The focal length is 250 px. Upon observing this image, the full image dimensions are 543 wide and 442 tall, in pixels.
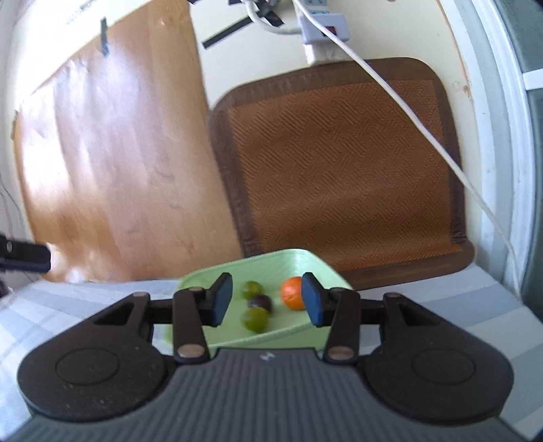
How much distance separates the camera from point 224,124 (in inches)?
13.77

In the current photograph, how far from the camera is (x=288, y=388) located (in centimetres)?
4.5

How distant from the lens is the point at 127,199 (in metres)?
0.452

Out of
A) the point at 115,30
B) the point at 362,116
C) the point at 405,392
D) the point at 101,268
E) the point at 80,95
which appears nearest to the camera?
the point at 405,392

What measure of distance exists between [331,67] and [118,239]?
1.703ft

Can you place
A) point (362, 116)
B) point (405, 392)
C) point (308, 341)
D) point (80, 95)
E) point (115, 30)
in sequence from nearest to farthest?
point (405, 392) → point (308, 341) → point (362, 116) → point (115, 30) → point (80, 95)

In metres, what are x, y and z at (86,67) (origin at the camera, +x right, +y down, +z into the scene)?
(-0.410, -0.351, 0.380)

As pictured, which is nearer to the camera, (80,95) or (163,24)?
(163,24)

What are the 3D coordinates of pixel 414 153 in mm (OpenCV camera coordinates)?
(216, -102, 320)

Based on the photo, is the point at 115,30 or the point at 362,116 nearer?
the point at 362,116

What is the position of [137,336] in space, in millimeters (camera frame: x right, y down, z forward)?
(-37, 32, 59)

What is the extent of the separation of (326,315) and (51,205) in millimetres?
764

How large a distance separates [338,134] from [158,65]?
33.6cm

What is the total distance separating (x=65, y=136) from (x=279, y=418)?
26.86 inches

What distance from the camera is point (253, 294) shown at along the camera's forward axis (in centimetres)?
31.4

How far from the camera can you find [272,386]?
0.046m

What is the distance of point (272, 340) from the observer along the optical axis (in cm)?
18.5

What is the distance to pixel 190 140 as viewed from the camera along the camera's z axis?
0.391 m

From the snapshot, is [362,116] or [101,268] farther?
[101,268]

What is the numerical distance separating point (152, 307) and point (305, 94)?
0.327 metres

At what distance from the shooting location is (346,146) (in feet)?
1.103

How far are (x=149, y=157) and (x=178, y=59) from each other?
184mm

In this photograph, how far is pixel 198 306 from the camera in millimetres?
93
